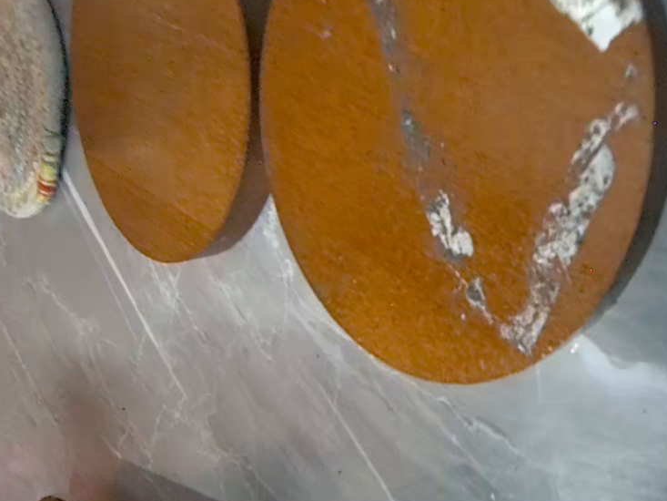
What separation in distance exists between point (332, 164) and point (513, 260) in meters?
0.055

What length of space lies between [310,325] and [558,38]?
11.3cm

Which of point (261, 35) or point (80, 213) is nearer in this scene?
point (261, 35)

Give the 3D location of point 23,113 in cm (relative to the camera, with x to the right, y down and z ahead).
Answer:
(-12.4, -5.6, 31.2)

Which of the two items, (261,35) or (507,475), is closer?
(507,475)

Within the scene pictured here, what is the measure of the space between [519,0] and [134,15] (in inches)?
5.72

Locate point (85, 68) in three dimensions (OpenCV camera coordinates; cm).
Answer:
(-8.1, -6.0, 24.8)

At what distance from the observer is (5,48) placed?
31.7 cm

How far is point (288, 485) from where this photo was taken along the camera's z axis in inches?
8.26

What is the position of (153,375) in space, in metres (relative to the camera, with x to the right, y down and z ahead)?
(-0.063, 0.044, 0.270)

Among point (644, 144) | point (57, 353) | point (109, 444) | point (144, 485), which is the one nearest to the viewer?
point (644, 144)

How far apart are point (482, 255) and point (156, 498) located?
206mm

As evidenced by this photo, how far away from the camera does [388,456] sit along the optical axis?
0.563 ft

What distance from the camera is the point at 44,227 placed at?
333 millimetres

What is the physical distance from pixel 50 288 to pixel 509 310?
10.54 inches

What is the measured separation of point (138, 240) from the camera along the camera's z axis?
0.772 ft

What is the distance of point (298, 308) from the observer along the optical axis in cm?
19.3

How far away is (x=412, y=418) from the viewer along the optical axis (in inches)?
6.39

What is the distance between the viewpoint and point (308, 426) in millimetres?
197

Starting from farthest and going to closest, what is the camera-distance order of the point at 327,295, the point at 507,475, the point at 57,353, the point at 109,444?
the point at 57,353
the point at 109,444
the point at 327,295
the point at 507,475

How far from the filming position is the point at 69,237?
1.025ft

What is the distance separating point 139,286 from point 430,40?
0.579 ft
